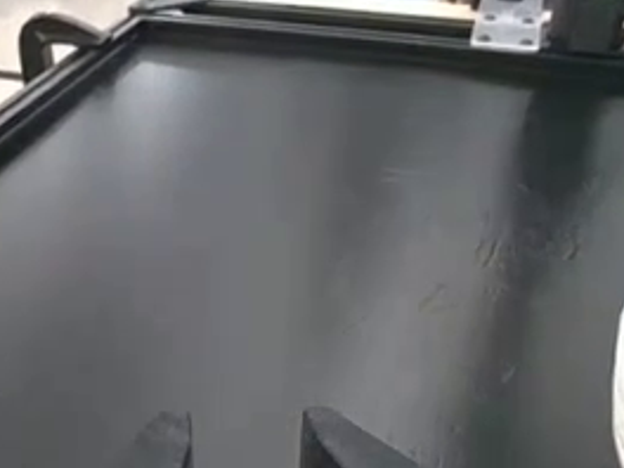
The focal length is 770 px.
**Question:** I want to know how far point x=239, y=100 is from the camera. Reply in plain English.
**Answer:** Depth: 58.8 cm.

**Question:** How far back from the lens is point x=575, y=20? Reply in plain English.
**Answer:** Around 62.4 cm.

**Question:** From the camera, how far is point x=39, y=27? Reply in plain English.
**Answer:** It's 62.4 cm away.

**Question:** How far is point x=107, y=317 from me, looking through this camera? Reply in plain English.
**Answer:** 36.7 cm.

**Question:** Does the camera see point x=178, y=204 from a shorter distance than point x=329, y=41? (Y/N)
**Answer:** Y

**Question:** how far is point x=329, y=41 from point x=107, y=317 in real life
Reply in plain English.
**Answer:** About 37.9 cm, straight-line.

